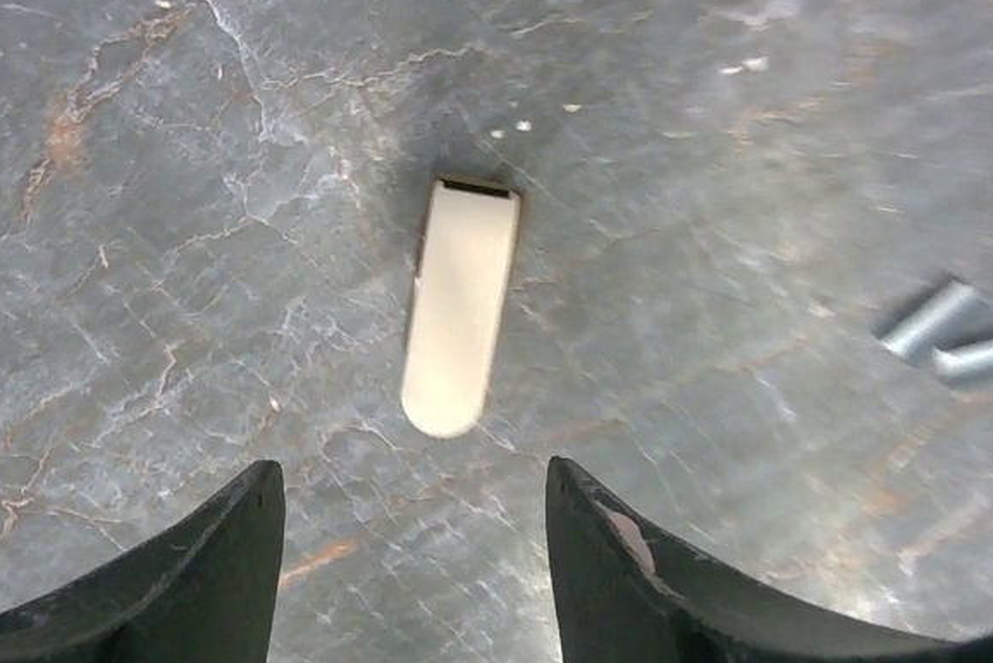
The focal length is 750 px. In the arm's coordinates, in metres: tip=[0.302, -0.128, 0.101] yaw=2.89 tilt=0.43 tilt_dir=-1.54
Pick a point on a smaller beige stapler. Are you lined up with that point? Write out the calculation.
Smaller beige stapler: at (458, 293)
Where the gripper would land: (438, 367)
Offset right in the image ≈ 0.004 m
Offset up in the image ≈ 0.017 m
Image right, in the arm's axes = (cos(yaw), sin(yaw)) = (cos(2.89), sin(2.89)) = (-0.969, 0.249)
Image up, in the arm's axes = (-sin(yaw), cos(yaw)) = (-0.249, -0.969)
Move = offset right × image right + offset up × image up = 0.004 × (-0.969, 0.249) + 0.017 × (-0.249, -0.969) = (-0.008, -0.015) m
New position = tip + move = (0.302, -0.128) + (-0.008, -0.015) = (0.294, -0.143) m
Length of the move = √((-0.008)² + (-0.015)²) = 0.017 m
Lined up (within 0.02 m)? 0.017 < 0.02, so yes
